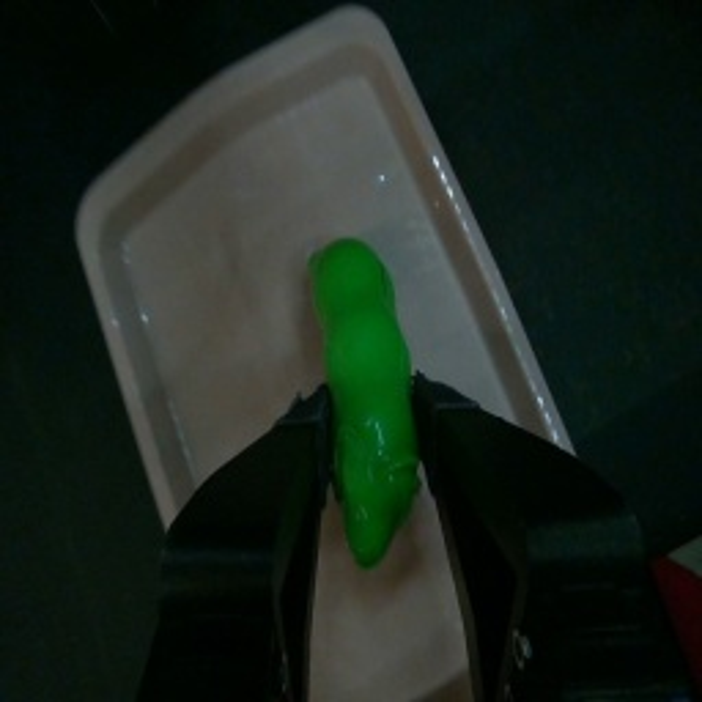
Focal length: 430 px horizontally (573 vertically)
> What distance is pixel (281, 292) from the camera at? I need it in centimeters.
19.3 centimeters
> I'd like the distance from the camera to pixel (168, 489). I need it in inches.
6.9 inches
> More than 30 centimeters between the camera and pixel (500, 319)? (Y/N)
N
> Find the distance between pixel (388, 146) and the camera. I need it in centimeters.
19.8 centimeters
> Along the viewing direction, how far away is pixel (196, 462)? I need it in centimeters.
18.6 centimeters
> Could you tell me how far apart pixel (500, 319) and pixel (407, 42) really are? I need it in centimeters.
11.0 centimeters
